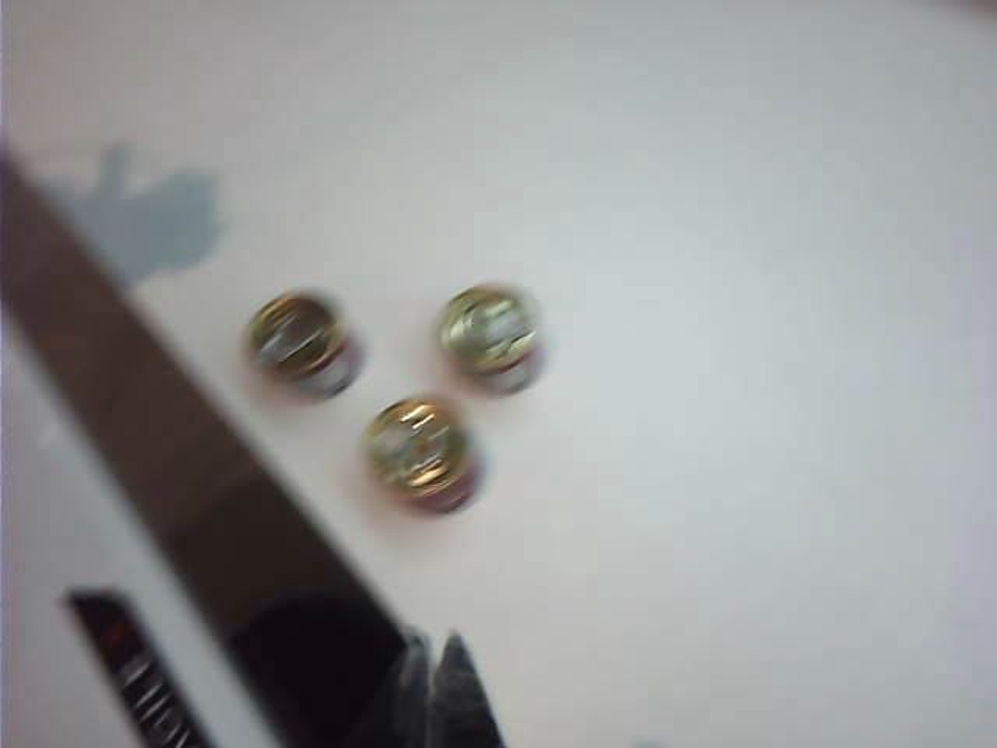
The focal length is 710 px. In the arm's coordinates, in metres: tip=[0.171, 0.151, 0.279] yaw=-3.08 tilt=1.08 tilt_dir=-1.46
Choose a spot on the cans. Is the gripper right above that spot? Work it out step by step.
Cans: pixel (299, 345)
Spot straight below the gripper: (544, 746)
Error right in the image ≈ -0.132 m
Error up in the image ≈ 0.192 m
Image right, in the arm's axes = (cos(yaw), sin(yaw)) = (cos(-3.08), sin(-3.08)) = (-0.998, -0.062)
Image up, in the arm's axes = (-sin(yaw), cos(yaw)) = (0.062, -0.998)
Move = error right · image right + error up · image up = -0.132 · (-0.998, -0.062) + 0.192 · (0.062, -0.998) = (0.144, -0.183) m
Target = tip + move = (0.171, 0.151) + (0.144, -0.183) = (0.315, -0.032) m
Distance to move = √(0.144² + (-0.183)²) = 0.233 m
Lined up (within 0.02 m)? 0.233 ≥ 0.02, so no
